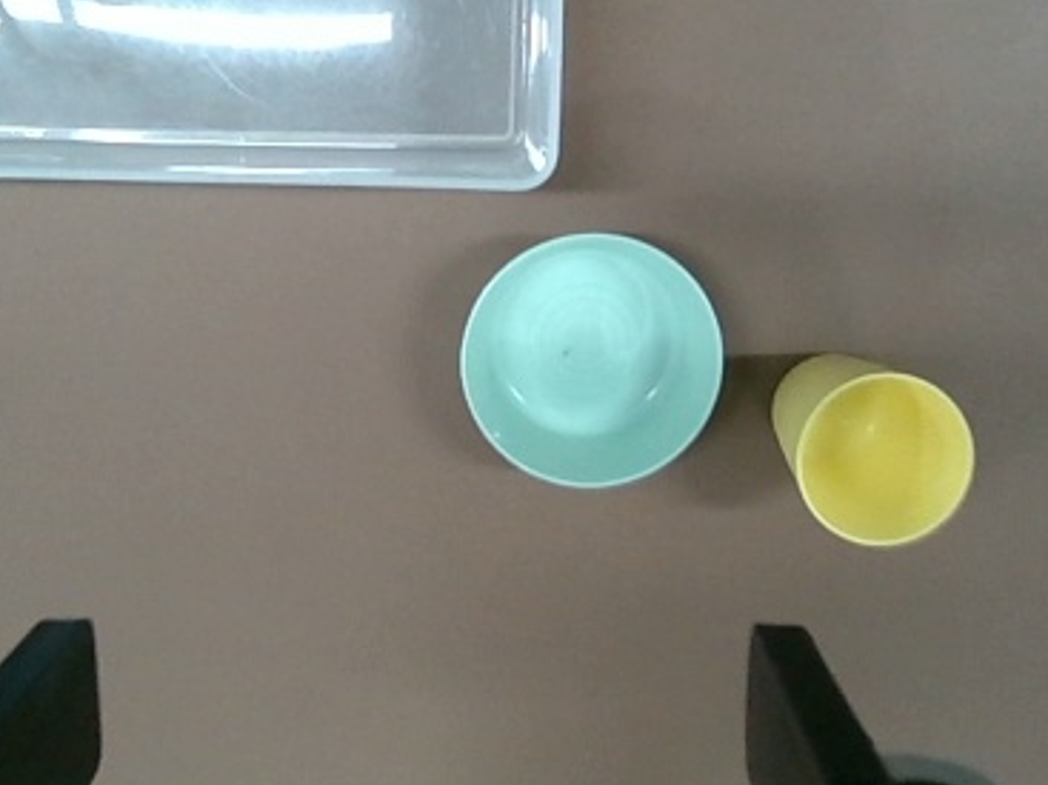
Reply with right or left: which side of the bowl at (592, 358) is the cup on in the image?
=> Right
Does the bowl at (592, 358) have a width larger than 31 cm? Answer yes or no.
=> No
